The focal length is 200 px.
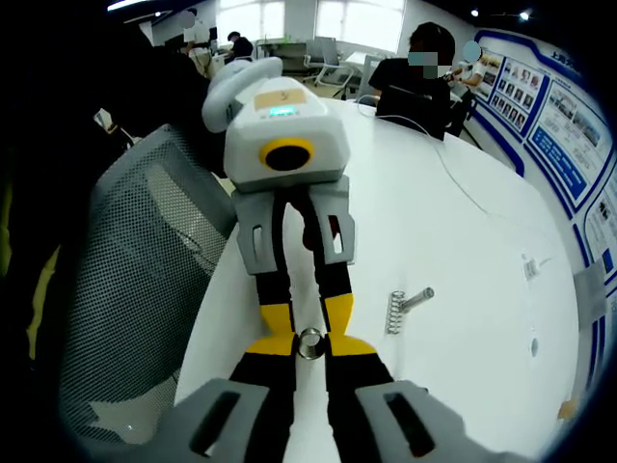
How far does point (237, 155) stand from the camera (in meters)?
0.090

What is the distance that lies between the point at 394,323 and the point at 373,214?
0.160 meters

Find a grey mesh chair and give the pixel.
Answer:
(146, 261)

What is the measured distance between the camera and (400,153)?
15.70 inches

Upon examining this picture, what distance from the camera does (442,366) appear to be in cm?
17.7

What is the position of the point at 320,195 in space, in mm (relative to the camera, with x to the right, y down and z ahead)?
(6, -30, 141)

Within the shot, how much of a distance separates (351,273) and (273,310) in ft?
0.434

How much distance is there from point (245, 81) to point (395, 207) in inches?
11.17

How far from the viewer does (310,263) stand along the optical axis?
24.6 centimetres

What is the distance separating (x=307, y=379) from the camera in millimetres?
174

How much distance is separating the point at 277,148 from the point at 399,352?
0.762 ft

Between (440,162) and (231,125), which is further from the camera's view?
(440,162)

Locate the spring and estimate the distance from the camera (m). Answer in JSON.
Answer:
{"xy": [308, 343], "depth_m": 0.110}

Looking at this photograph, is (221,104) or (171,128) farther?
(171,128)

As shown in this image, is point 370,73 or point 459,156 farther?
point 370,73

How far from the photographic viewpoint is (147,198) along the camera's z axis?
0.164 metres

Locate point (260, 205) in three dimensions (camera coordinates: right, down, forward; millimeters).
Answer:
(-36, -23, 138)

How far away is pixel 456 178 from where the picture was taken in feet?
1.237

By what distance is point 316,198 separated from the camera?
0.460 ft
